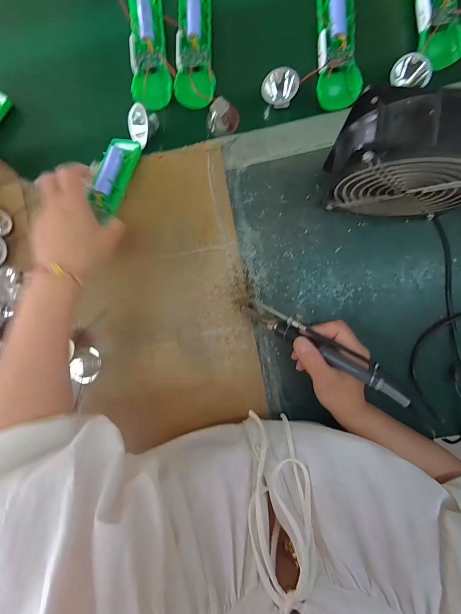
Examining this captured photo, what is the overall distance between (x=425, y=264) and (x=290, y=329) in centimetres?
19.4

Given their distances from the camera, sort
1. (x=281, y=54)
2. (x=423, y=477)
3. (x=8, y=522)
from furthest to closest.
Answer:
(x=281, y=54), (x=423, y=477), (x=8, y=522)

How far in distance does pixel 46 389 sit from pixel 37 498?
0.11 metres

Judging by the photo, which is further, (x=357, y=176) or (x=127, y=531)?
(x=357, y=176)

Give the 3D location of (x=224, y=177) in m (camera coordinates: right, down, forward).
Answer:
(-0.007, -0.167, 0.376)

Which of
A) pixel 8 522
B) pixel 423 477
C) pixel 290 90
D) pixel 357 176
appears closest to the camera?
pixel 8 522

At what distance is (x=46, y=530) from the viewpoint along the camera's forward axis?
0.17m

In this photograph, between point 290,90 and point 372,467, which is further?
point 290,90

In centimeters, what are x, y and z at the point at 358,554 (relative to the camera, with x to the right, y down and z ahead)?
(8.7, 16.7, 19.6)

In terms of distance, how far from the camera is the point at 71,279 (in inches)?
10.61

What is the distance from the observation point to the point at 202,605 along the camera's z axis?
17.2 cm

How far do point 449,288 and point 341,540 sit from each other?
303 millimetres

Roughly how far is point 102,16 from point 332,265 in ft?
1.90

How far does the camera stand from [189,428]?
1.165ft

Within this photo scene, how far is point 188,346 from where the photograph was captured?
382 mm

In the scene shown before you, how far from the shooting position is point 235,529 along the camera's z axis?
214 mm

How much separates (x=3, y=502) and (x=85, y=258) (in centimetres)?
19.9

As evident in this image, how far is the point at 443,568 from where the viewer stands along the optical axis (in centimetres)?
17.4

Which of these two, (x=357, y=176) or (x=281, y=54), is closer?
(x=357, y=176)

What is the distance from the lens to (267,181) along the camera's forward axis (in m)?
0.38

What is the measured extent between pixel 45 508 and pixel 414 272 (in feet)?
1.39

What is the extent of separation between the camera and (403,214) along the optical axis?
0.35 meters

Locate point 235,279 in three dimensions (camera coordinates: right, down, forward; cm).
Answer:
(0.7, -3.6, 37.6)
